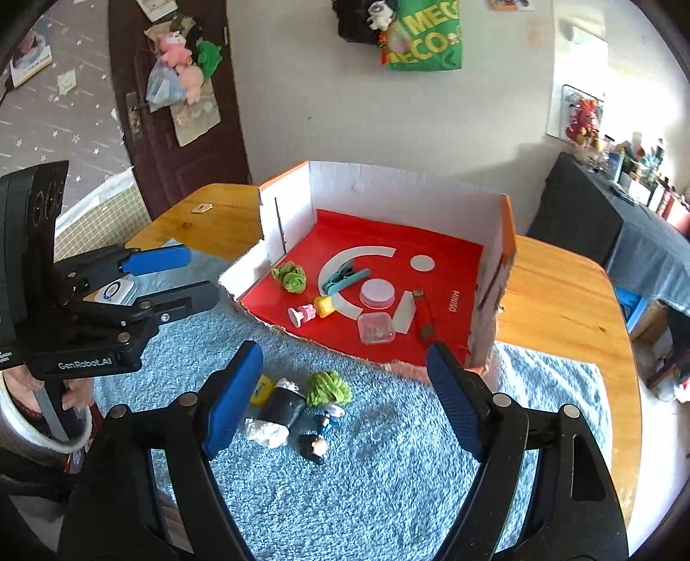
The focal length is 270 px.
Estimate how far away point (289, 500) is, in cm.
15.0
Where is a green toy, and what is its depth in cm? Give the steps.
Pixel: (291, 275)
Endpoints: (281, 265), (304, 289)
Apparent span = sqrt((304 - 281)^2 + (289 - 265)^2) = 33 px
True span ≈ 3.9 cm
Distance = focal length * true span / apparent span = 270 * 3.9 / 33 = 31.9 cm
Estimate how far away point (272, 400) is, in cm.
20.3
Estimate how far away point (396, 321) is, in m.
0.273
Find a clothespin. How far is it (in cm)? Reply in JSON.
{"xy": [346, 275], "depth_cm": 31.5}
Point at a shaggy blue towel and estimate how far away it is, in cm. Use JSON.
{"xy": [393, 482], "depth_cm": 15.9}
